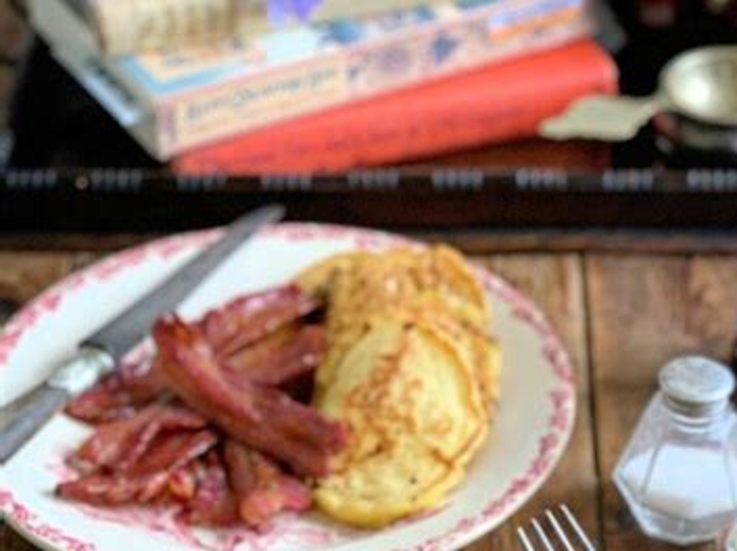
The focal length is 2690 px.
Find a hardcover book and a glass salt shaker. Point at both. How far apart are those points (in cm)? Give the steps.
Hardcover book: at (299, 57), depth ≈ 119.7 cm
Glass salt shaker: at (687, 456), depth ≈ 101.8 cm
Offset across the image ≈ 24.2 cm
Depth offset = 119.7 - 101.8 = 17.9 cm
Straight-line distance = sqrt(offset across the image^2 + depth offset^2) = sqrt(24.2^2 + 17.9^2) = 30.1 cm
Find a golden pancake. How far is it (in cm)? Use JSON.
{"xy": [401, 378], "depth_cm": 102.6}
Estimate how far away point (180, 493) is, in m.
1.02
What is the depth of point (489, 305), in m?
1.10
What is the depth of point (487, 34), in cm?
124.0
